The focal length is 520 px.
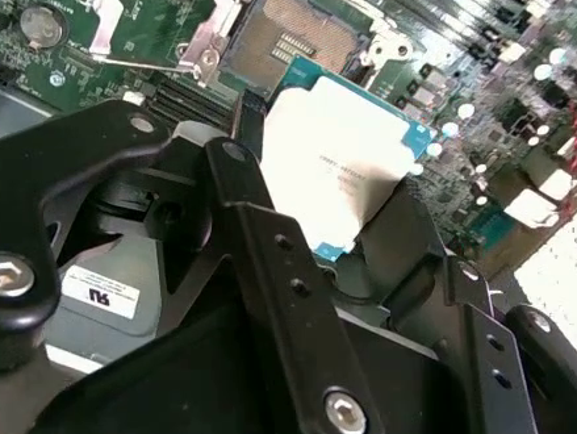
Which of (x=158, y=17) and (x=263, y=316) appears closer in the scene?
(x=263, y=316)

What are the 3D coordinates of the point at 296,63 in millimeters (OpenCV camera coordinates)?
(2, -40, 136)

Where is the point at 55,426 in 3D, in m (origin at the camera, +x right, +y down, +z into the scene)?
(-0.025, 0.023, 0.056)

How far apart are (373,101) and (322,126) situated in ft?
0.054

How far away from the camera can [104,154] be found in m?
0.092

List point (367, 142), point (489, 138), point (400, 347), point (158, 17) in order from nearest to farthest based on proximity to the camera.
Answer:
point (400, 347), point (367, 142), point (158, 17), point (489, 138)

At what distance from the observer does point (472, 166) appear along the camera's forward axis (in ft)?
0.965

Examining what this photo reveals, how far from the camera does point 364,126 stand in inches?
5.56

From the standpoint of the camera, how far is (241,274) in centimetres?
8.4

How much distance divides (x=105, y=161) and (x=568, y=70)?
0.256 metres

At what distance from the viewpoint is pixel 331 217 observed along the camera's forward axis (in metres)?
0.157

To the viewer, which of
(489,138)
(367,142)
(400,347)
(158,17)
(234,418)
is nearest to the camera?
(234,418)

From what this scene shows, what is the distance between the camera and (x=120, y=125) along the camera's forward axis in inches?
4.00

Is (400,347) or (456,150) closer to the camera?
(400,347)

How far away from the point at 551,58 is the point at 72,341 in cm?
24.8

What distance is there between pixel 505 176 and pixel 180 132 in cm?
22.5

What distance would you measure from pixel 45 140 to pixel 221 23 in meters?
0.173

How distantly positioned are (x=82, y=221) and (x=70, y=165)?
0.018 metres

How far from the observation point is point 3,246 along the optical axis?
0.221 feet

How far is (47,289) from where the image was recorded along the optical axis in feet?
0.216

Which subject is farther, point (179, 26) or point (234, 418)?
point (179, 26)

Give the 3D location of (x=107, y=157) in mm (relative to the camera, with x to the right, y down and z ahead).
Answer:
(-33, -11, 92)

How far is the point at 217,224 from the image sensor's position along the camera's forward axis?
0.313ft
